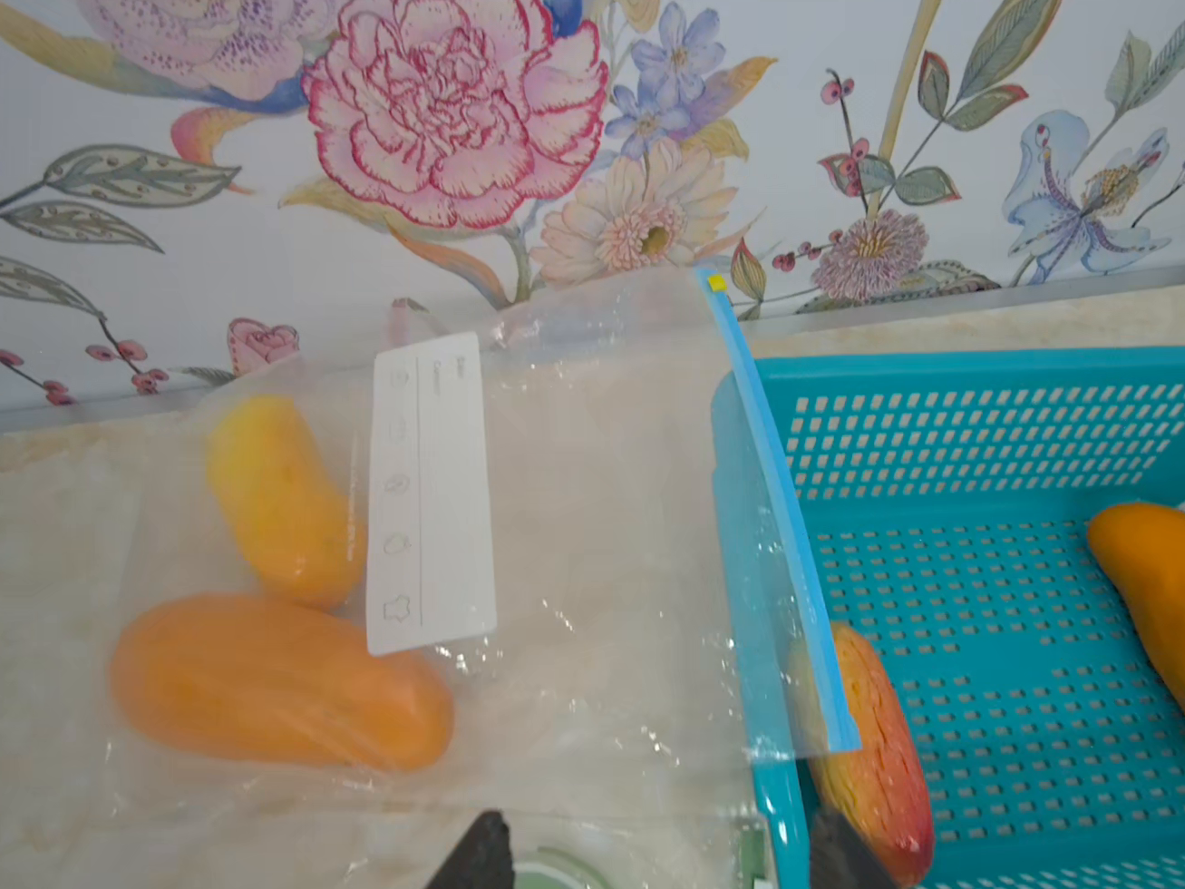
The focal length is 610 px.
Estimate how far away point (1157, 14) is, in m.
0.363
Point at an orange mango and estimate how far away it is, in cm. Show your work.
Location: (238, 678)
Endpoints: (110, 666), (449, 694)
Size in the image = sqrt((449 - 110)^2 + (694 - 666)^2) = 340 px
Physical size: about 14.1 cm
Depth = focal length * physical size / size in the image = 610 * 14.1 / 340 = 25.3 cm
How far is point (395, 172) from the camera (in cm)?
34.2
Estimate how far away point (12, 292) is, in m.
0.351
